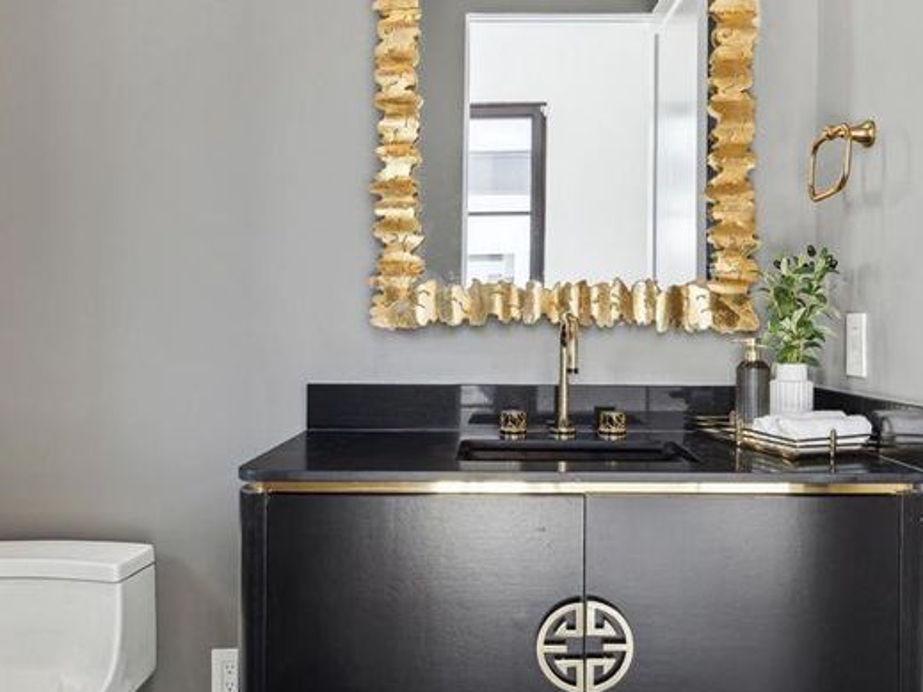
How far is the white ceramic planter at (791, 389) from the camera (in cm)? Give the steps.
Opposite edges: (790, 362), (790, 415)
Actual span ~ 9.8 cm
Apparent span = 415 - 362 = 53 px
Focal length ~ 920 px
Depth = focal length * actual span / apparent span = 920 * 9.8 / 53 = 170.1 cm
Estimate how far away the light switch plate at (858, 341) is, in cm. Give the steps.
Opposite edges: (857, 312), (857, 378)
Actual span ~ 12.4 cm
Apparent span = 378 - 312 = 66 px
Depth = focal length * actual span / apparent span = 920 * 12.4 / 66 = 172.8 cm
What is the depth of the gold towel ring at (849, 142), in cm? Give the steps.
Opposite edges: (867, 119), (811, 202)
Actual span ~ 18.1 cm
Apparent span = sqrt((867 - 811)**2 + (202 - 119)**2) = 100 px
Depth = focal length * actual span / apparent span = 920 * 18.1 / 100 = 166.5 cm
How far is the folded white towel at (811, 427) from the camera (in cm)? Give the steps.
Opposite edges: (751, 425), (872, 425)
Actual span ~ 20.6 cm
Apparent span = 872 - 751 = 121 px
Depth = focal length * actual span / apparent span = 920 * 20.6 / 121 = 156.6 cm
